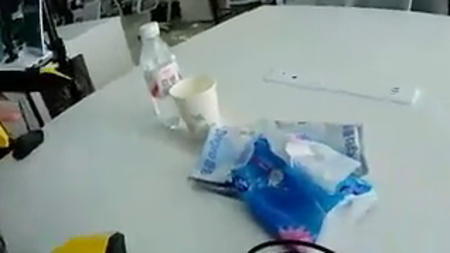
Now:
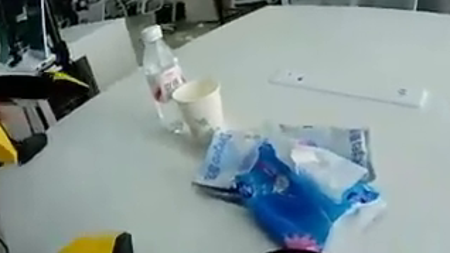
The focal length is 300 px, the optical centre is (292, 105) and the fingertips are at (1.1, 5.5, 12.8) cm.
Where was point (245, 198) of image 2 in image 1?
[241, 192]
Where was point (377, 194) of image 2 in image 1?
[369, 187]
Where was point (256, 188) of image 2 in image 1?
[252, 182]
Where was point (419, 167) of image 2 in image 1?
[411, 162]
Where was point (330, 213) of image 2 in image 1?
[324, 204]
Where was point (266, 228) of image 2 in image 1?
[262, 220]
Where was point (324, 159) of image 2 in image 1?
[319, 152]
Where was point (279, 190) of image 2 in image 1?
[274, 183]
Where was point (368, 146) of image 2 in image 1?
[361, 141]
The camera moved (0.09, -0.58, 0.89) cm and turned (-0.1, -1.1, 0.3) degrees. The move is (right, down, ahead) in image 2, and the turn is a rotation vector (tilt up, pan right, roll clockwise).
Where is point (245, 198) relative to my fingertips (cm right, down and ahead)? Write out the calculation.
Same point in image 1: (241, 192)
Lens distortion: small
Without the rotation = (241, 192) rotated by (0.1, 1.1, -0.3) degrees = (247, 191)
Disparity in y = 191 - 198 = -7 px, too small to triangulate
Estimated depth ≈ 31.2 cm
Right of the camera ≈ -5.1 cm
Down from the camera ≈ 10.1 cm
From the fingertips = (right, down, depth) - fingertips = (-5.1, 10.1, 31.2) - (1.1, 5.5, 12.8) = (-6.2, 4.6, 18.4) cm
Between the fingers? no
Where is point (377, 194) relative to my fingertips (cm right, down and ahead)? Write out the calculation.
Same point in image 1: (369, 187)
Lens distortion: small
Without the rotation = (369, 187) rotated by (0.1, 1.1, -0.3) degrees = (376, 186)
Disparity in y = 186 - 194 = -8 px, too small to triangulate
Estimated depth ≈ 28.0 cm
Right of the camera ≈ 8.3 cm
Down from the camera ≈ 8.8 cm
From the fingertips = (right, down, depth) - fingertips = (8.3, 8.8, 28.0) - (1.1, 5.5, 12.8) = (7.2, 3.3, 15.2) cm
Between the fingers? no
